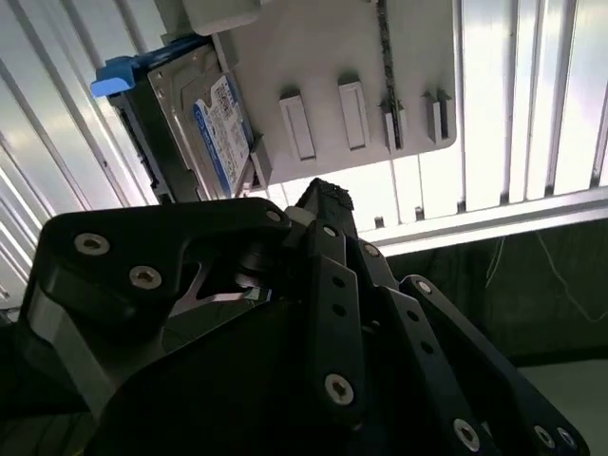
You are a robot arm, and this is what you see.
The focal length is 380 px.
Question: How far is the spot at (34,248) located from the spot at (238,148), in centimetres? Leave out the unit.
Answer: 29.1

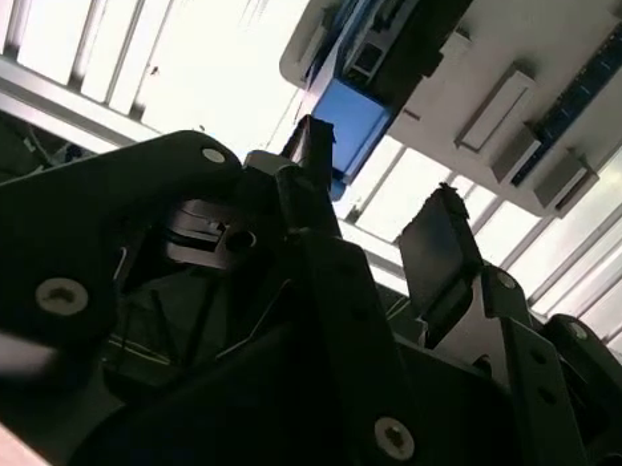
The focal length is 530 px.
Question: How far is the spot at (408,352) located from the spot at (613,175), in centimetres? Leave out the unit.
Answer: 31.9

